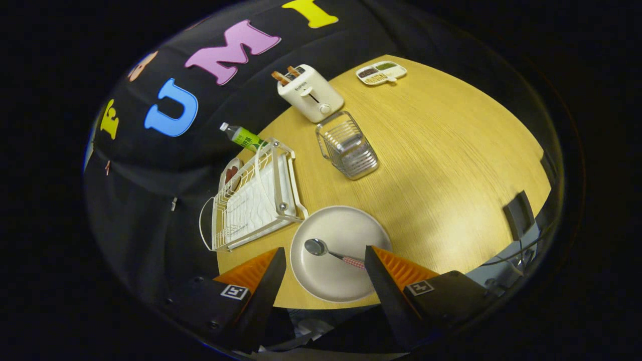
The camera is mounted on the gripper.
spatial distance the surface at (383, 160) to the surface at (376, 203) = 9.4 centimetres.
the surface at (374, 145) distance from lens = 31.4 centimetres.
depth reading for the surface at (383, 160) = 28.8 centimetres.
